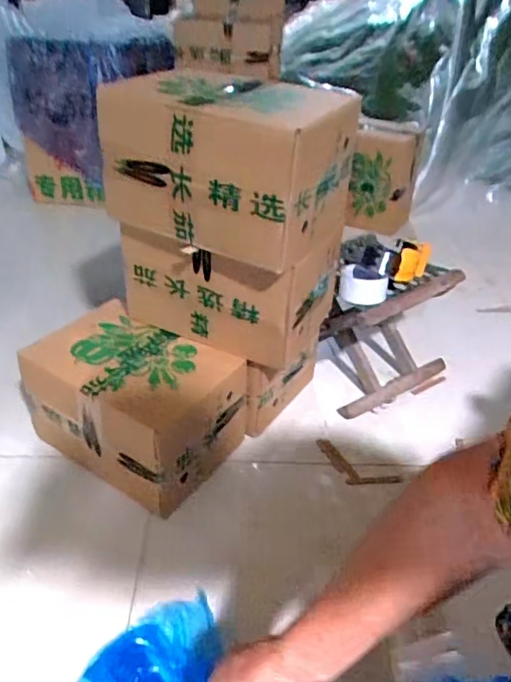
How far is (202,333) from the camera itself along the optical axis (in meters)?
0.847

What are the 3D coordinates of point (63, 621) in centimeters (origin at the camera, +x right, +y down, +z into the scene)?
(-24.2, 35.3, 67.7)

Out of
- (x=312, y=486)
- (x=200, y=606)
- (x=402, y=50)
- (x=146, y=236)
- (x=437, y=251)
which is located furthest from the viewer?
(x=402, y=50)

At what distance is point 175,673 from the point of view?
2.003ft

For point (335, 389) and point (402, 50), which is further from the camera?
point (402, 50)

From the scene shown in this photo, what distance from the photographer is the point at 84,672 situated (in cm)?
61.8

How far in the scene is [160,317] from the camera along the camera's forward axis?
865 millimetres

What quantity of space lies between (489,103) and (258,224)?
7.084ft

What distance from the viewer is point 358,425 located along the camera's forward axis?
38.19 inches

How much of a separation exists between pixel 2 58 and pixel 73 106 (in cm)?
34.1

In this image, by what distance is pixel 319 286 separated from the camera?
2.845ft

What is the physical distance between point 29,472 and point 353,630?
586mm

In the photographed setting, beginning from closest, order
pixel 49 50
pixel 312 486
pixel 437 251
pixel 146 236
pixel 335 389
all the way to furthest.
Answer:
1. pixel 146 236
2. pixel 312 486
3. pixel 335 389
4. pixel 49 50
5. pixel 437 251

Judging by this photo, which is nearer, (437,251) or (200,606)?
(200,606)

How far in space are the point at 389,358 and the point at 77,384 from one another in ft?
2.052

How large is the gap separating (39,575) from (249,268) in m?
0.494

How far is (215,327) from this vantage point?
2.717 feet

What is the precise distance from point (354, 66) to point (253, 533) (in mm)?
2477

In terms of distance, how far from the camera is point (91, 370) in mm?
788

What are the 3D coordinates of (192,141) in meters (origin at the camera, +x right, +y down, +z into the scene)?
(-0.077, -0.241, 0.650)

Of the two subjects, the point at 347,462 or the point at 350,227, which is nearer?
the point at 347,462

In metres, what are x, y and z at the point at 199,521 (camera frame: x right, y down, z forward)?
(-0.082, 0.264, 0.789)

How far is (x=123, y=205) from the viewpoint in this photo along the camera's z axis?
0.744m
